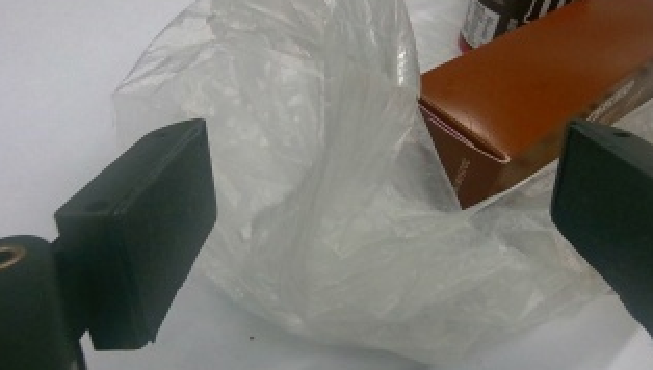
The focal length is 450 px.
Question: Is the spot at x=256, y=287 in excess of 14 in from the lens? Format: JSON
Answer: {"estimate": false}

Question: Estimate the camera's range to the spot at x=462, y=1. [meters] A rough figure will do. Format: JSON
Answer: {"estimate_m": 0.30}

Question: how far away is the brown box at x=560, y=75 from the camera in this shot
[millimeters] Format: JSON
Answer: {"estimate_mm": 166}

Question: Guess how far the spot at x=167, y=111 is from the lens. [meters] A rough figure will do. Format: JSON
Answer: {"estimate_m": 0.16}

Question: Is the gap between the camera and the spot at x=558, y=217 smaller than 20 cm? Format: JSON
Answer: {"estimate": true}

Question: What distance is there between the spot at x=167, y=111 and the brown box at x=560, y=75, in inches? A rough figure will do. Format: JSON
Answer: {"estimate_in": 6}

